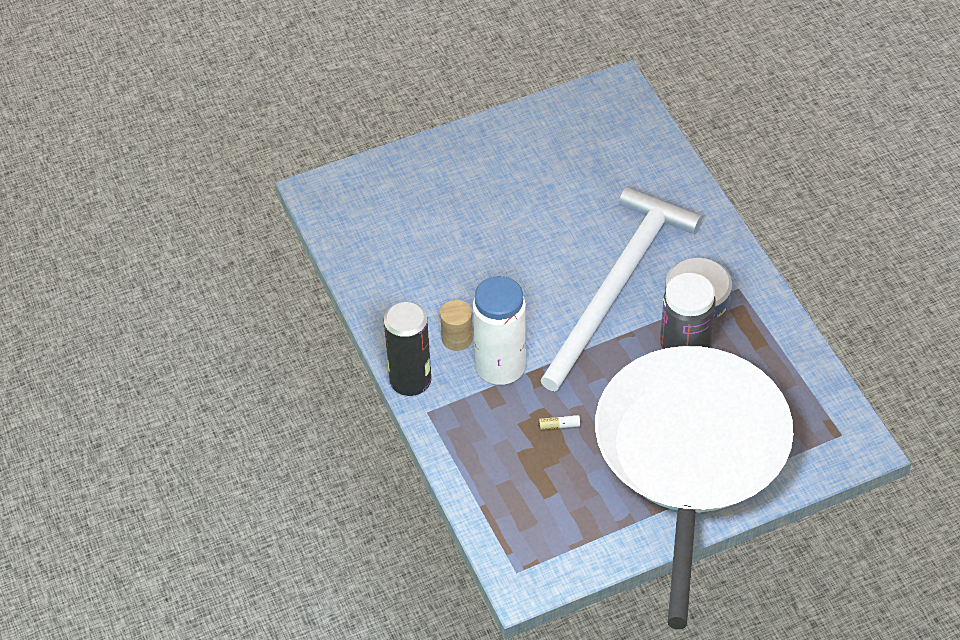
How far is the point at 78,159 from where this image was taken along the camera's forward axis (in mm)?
3871

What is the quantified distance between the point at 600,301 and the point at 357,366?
38.78 inches

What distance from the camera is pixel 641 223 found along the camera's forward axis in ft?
9.00

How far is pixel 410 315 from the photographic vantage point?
8.249ft

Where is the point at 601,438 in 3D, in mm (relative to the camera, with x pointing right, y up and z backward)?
(147, -144, -2512)

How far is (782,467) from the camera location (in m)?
2.48

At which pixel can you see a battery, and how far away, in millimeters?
(559, 422), 2560 millimeters

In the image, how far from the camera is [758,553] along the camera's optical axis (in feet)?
10.90

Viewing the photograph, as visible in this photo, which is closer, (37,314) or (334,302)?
(334,302)

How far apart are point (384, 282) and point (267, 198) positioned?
113.0cm

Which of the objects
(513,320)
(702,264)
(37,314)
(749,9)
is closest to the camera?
(513,320)

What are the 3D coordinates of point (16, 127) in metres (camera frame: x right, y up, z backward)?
(-0.878, 0.365, -3.924)

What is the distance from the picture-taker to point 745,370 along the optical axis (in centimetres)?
257.3

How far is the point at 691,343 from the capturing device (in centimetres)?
259.3

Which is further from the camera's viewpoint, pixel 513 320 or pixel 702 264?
pixel 702 264

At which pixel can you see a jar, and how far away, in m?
(499, 330), 2.515 m

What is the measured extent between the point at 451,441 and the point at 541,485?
12.8 cm

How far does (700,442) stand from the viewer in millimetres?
2548

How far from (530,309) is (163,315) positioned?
1.14 metres
